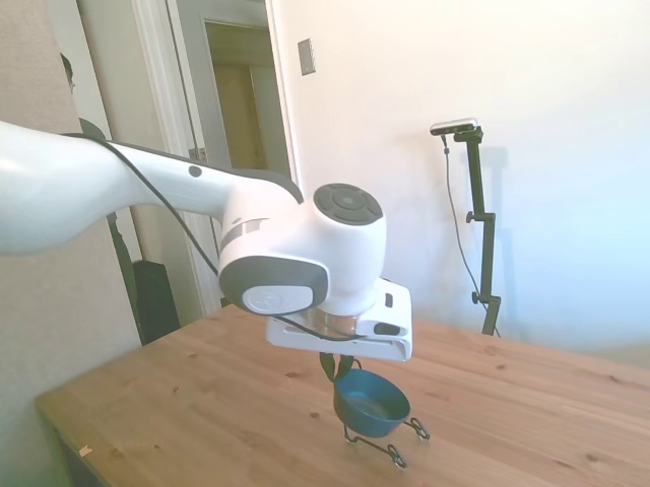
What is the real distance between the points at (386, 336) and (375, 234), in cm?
16.3
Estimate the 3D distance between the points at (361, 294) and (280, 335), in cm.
15.5
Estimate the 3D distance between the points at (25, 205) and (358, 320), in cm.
33.1
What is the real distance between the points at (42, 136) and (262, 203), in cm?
20.4
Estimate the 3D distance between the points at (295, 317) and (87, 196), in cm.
26.9
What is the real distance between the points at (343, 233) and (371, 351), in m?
0.225
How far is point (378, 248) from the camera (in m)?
0.401
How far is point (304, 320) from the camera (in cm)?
50.7
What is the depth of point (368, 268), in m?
0.407
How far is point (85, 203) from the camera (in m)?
0.345
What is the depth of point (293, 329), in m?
0.527
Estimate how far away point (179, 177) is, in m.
0.432
